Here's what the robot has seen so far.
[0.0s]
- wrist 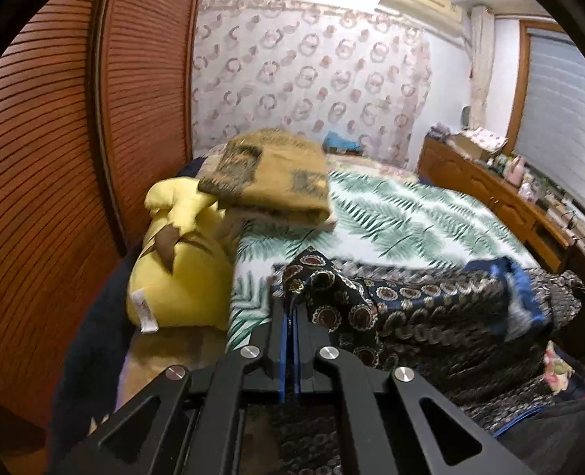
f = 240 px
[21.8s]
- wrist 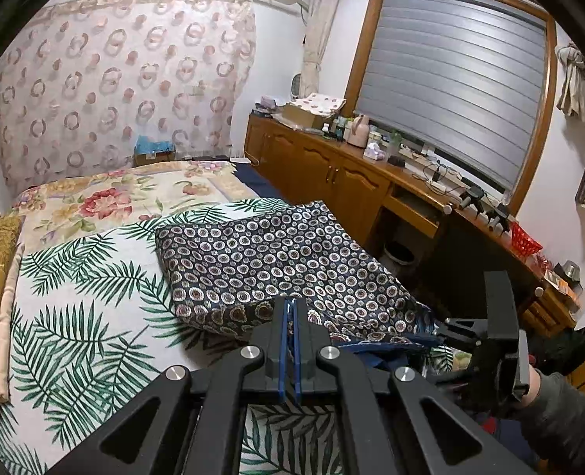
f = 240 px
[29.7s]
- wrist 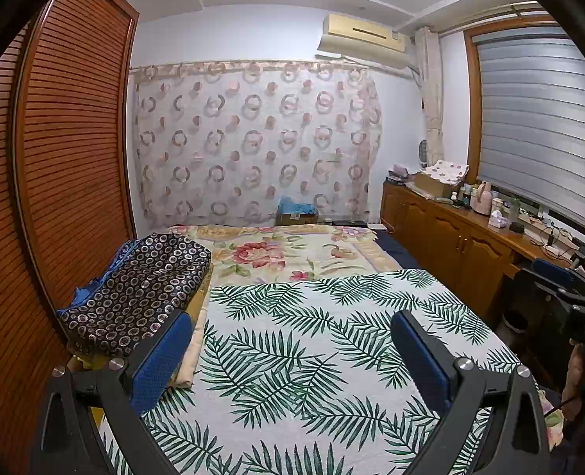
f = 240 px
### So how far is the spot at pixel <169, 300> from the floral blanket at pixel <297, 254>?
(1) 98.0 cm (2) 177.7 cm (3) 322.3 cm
1

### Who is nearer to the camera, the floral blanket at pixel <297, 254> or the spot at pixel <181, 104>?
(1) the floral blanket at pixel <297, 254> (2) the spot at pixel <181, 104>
1

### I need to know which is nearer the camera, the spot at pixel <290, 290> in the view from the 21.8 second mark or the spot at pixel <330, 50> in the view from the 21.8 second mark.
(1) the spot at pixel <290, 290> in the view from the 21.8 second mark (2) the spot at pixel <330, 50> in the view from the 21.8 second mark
1

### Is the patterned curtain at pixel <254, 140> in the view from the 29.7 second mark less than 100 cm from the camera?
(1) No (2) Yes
1

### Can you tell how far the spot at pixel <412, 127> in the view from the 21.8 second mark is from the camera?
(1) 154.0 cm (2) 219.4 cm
1

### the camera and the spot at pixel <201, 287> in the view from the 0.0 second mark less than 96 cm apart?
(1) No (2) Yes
2

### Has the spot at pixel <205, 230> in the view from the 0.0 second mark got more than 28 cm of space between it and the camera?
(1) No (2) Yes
2

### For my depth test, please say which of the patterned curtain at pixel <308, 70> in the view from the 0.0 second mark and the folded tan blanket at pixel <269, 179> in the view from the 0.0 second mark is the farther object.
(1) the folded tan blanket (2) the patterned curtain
2

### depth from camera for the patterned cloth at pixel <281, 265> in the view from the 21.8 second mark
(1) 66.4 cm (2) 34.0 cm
2

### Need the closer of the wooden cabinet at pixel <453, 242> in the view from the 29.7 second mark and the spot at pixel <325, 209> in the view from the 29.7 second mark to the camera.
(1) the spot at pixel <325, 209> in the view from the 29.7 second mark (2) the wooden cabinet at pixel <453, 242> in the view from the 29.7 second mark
2

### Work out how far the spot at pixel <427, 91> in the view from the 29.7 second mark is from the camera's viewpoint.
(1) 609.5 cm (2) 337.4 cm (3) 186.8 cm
3

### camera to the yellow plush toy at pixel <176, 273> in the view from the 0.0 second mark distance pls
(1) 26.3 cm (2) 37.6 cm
2

